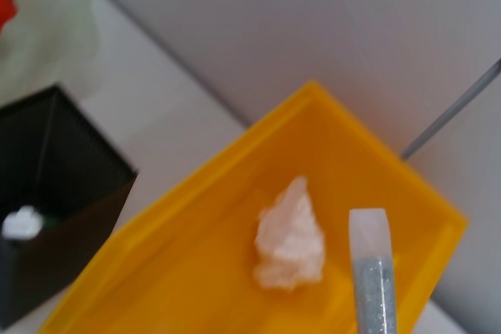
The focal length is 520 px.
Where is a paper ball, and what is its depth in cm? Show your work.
Pixel: (289, 234)
Edge pixels: (289, 184), (289, 289)
Apparent size = 289 - 184 = 105 px
Actual size ≈ 7.5 cm
Distance = focal length × actual size / apparent size = 520 × 7.5 / 105 = 37.1 cm
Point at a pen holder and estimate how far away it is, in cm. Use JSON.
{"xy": [61, 179], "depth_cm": 33.0}
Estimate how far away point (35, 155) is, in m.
0.325
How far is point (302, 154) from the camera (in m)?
0.393
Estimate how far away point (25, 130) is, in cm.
29.9
